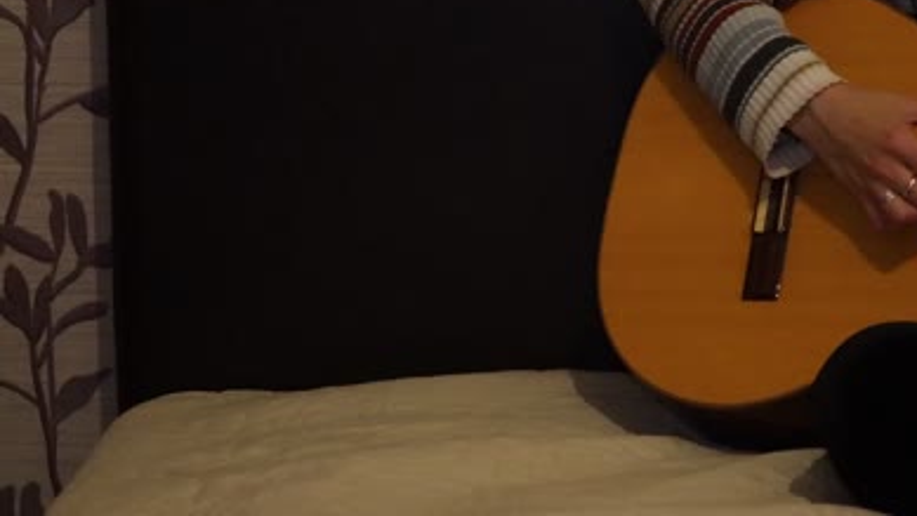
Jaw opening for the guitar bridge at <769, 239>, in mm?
28mm.
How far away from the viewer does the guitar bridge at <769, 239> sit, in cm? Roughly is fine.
148cm.
